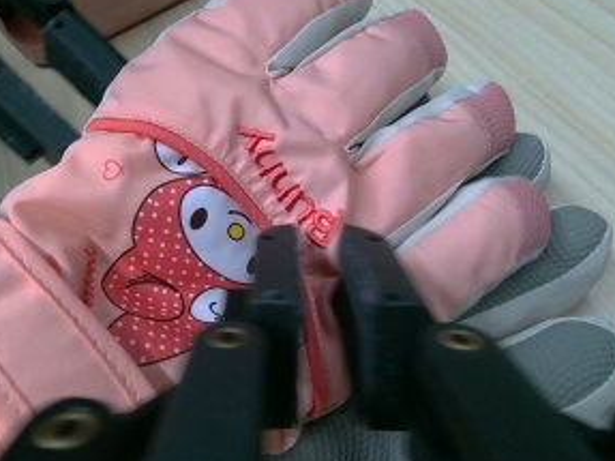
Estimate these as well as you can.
distance from camera to the glove near [168, 187]? A rough figure will do. Say it as you would aloud.
four inches
distance from camera to the surface at [541, 299]? A rough figure will do. Say it as you would aloud.
five inches
distance from camera to the surface at [483, 99]? A rough figure will do. Say it as you would aloud.
five inches
distance from camera to the surface at [607, 18]? A rough figure will do. Say it as you would aloud.
eight inches
distance from camera to the surface at [28, 354]? A rough figure will do. Say it as you would aloud.
three inches
distance from camera to the surface at [43, 254]? A rough figure will do. Say it as you would aloud.
four inches
For this image, determine the depth of the surface at [470, 406]. A rough figure will do. Say it as you would aloud.
two inches
How far away from the viewer does the surface at [444, 243] sit? A rough figure will do. Say it as you would aloud.
four inches
